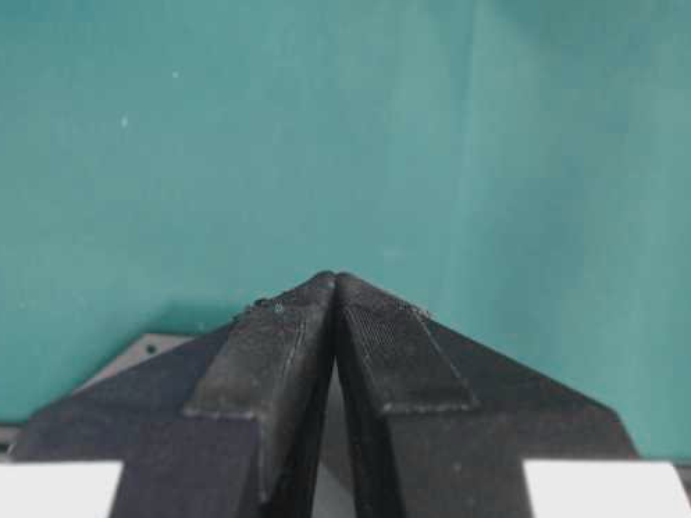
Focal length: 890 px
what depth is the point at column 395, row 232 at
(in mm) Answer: 442 mm
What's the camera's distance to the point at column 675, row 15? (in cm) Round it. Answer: 43 cm
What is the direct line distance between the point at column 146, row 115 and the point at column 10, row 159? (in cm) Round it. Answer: 7 cm
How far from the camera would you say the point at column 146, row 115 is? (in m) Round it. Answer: 0.42 m
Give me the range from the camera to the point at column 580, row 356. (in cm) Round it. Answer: 46 cm
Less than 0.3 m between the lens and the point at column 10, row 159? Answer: no
